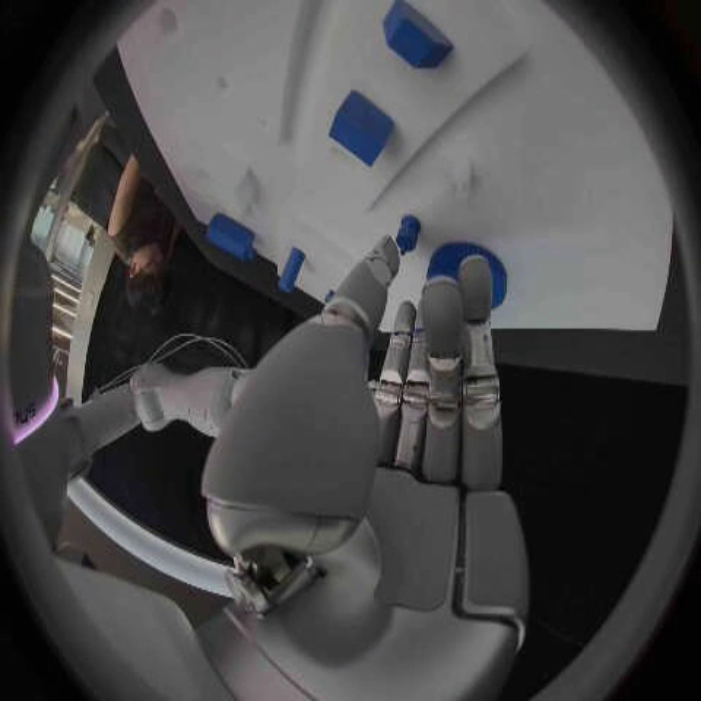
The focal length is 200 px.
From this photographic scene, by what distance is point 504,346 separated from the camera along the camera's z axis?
0.721 ft

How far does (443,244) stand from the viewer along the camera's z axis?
0.124 meters

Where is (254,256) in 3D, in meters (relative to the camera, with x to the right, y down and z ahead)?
(-0.166, -0.127, 0.293)

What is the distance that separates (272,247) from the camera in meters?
0.239

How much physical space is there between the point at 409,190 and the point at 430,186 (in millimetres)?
13

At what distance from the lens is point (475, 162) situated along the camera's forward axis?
6.5 centimetres

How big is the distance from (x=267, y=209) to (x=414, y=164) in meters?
0.144

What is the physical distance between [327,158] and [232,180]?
8.5cm

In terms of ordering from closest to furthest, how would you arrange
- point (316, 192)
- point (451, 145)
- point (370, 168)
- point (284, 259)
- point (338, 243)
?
point (451, 145)
point (370, 168)
point (316, 192)
point (338, 243)
point (284, 259)

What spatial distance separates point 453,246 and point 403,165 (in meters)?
0.059

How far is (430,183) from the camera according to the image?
8.8cm

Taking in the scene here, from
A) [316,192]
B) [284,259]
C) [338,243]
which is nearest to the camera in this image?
[316,192]

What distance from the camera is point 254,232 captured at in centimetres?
21.7

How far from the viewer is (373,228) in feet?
0.465

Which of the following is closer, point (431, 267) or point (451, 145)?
point (451, 145)

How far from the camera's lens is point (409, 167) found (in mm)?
85

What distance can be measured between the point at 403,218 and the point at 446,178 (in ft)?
0.131

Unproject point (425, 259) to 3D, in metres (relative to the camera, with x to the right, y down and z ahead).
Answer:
(0.057, -0.060, 0.148)

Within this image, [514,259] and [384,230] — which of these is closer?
[514,259]

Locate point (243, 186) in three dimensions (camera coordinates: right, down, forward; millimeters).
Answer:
(-91, -108, 125)

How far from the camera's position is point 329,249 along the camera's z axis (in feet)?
0.577

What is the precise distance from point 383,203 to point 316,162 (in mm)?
48
